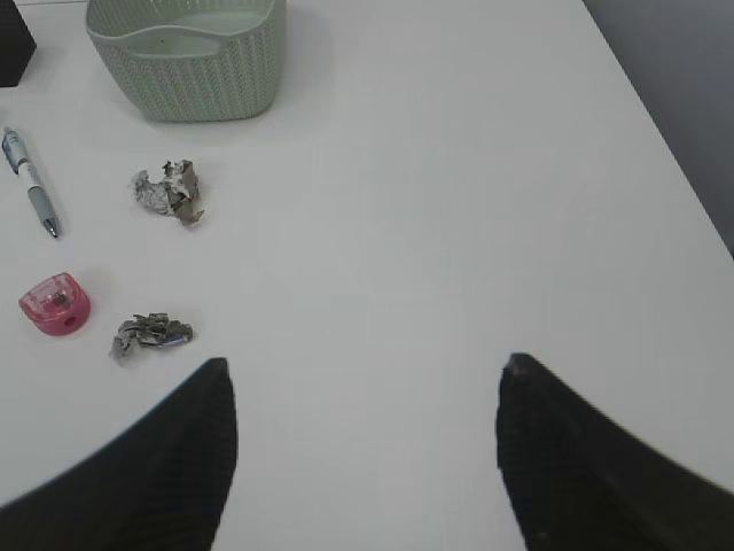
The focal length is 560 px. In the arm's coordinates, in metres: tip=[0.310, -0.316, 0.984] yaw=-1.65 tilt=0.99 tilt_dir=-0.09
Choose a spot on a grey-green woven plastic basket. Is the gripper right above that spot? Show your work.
Grey-green woven plastic basket: at (189, 59)
Where the gripper would land: (357, 519)
Offset right in the picture ≈ -0.126 m
Offset up in the picture ≈ 0.323 m
Picture right, in the arm's axes = (cos(yaw), sin(yaw)) = (cos(-1.65), sin(-1.65)) = (-0.079, -0.997)
Picture up, in the arm's axes = (-sin(yaw), cos(yaw)) = (0.997, -0.079)
Move = offset right · picture right + offset up · picture up = -0.126 · (-0.079, -0.997) + 0.323 · (0.997, -0.079) = (0.332, 0.100) m
New position = tip + move = (0.310, -0.316) + (0.332, 0.100) = (0.642, -0.216) m
Length of the move = √(0.332² + 0.100²) = 0.347 m
Lined up (within 0.02 m)? 0.347 ≥ 0.02, so no
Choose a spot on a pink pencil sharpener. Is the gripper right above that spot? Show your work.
Pink pencil sharpener: at (53, 303)
Where the gripper would land: (357, 519)
Offset right in the picture ≈ -0.198 m
Offset up in the picture ≈ 0.135 m
Picture right, in the arm's axes = (cos(yaw), sin(yaw)) = (cos(-1.65), sin(-1.65)) = (-0.079, -0.997)
Picture up, in the arm's axes = (-sin(yaw), cos(yaw)) = (0.997, -0.079)
Move = offset right · picture right + offset up · picture up = -0.198 · (-0.079, -0.997) + 0.135 · (0.997, -0.079) = (0.150, 0.187) m
New position = tip + move = (0.310, -0.316) + (0.150, 0.187) = (0.460, -0.129) m
Length of the move = √(0.150² + 0.187²) = 0.240 m
Lined up (within 0.02 m)? 0.240 ≥ 0.02, so no
